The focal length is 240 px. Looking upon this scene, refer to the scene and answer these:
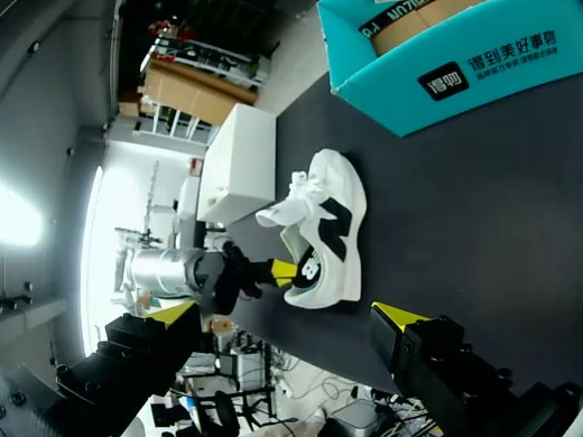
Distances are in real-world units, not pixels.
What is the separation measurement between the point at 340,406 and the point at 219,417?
1.570m

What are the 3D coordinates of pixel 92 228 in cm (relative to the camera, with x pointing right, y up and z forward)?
(-389.8, -17.1, 344.8)

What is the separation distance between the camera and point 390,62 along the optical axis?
199 mm

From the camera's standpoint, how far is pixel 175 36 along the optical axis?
2.372m

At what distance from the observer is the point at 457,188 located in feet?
0.857

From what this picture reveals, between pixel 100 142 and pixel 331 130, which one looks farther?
pixel 100 142

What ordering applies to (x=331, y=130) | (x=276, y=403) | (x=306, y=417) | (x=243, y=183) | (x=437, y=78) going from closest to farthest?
(x=437, y=78) → (x=331, y=130) → (x=243, y=183) → (x=306, y=417) → (x=276, y=403)

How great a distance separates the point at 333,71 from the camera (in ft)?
0.887

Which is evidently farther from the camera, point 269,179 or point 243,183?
point 269,179

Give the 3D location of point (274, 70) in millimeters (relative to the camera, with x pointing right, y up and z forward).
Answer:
(-231, 2095, 2873)

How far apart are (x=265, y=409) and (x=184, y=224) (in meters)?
2.047

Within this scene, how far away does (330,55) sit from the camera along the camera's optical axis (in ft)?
0.915

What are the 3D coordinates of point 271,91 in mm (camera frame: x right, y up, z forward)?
(-249, 1675, 2799)

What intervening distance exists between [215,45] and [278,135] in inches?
128.17

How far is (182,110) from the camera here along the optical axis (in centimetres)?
328.7

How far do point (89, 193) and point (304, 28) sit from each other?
477.2 cm

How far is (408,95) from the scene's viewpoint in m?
0.246

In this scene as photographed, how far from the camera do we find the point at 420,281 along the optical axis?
0.290 meters

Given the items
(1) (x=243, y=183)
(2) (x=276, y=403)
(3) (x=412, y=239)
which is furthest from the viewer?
(2) (x=276, y=403)

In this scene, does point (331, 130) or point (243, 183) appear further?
point (243, 183)

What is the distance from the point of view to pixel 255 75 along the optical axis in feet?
9.907

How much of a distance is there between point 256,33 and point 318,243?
5.117 meters

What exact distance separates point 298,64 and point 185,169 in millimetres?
3401
